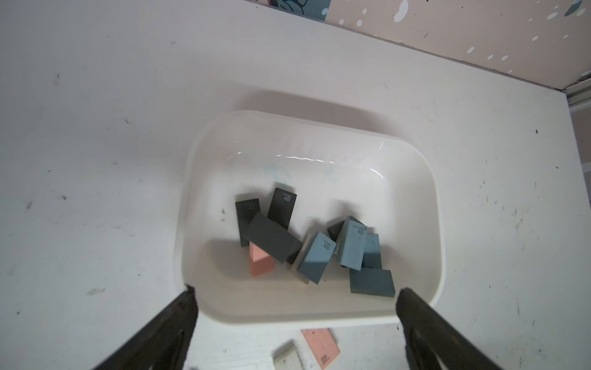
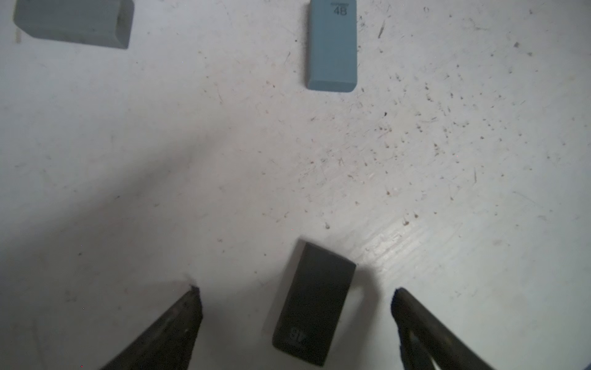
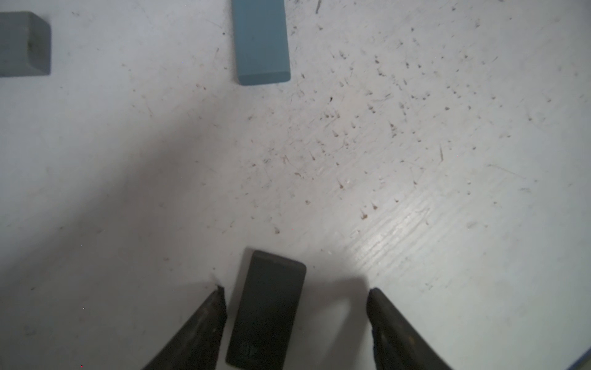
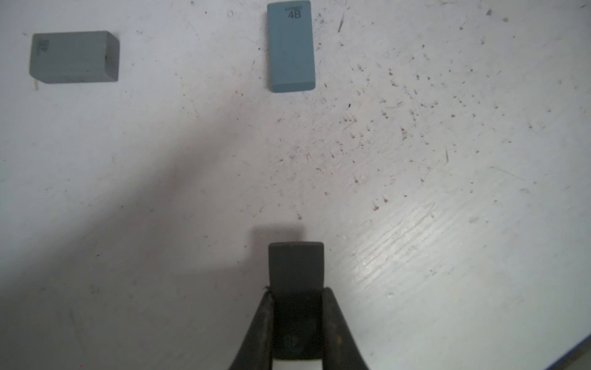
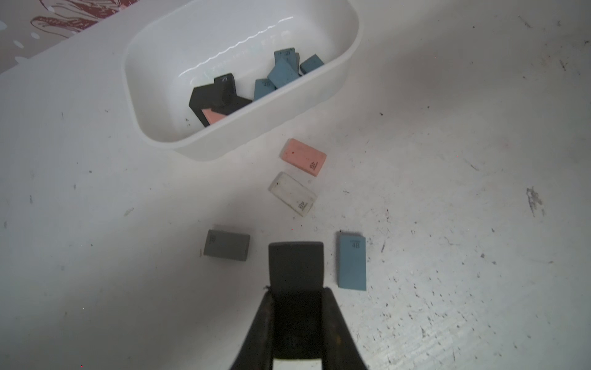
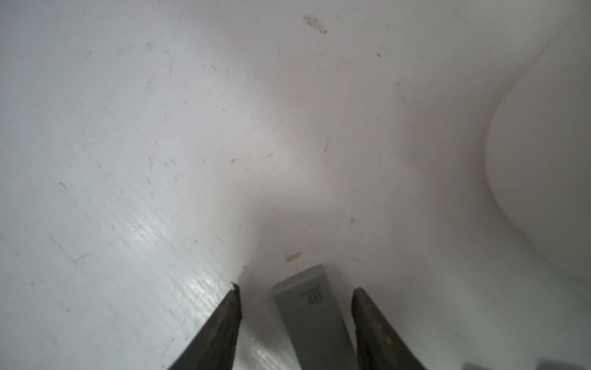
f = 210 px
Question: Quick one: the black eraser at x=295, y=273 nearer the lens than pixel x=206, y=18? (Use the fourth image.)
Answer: yep

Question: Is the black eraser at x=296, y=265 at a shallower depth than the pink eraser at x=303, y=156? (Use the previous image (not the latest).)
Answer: yep

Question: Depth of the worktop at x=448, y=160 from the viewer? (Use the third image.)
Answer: It's 102 millimetres away.

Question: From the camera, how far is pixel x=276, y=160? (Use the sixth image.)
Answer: The depth is 99 millimetres.

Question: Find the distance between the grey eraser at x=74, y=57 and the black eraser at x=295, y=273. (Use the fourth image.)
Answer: roughly 164 millimetres

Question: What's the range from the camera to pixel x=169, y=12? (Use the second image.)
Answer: Around 110 millimetres.

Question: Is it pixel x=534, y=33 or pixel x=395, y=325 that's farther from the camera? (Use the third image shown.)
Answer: It would be pixel x=534, y=33.

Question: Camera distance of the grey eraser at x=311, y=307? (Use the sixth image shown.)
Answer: Maybe 86 millimetres.

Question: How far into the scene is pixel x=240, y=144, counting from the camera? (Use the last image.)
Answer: It's 98 millimetres away.

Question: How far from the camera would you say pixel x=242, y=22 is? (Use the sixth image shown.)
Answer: 99 millimetres from the camera.

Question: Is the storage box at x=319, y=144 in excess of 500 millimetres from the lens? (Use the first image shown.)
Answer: nope

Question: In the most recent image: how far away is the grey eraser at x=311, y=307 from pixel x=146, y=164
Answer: Straight line: 95 millimetres.

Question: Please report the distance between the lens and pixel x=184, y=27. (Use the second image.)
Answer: 109 millimetres from the camera.

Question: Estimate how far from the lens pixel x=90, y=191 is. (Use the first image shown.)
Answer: 198 millimetres or so.

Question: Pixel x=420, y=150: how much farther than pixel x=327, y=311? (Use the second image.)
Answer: Roughly 21 millimetres farther from the camera.

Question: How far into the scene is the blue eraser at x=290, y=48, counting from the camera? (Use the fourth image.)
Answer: Close to 113 millimetres.

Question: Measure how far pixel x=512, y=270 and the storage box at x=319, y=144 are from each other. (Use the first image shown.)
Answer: Roughly 350 millimetres in a straight line.

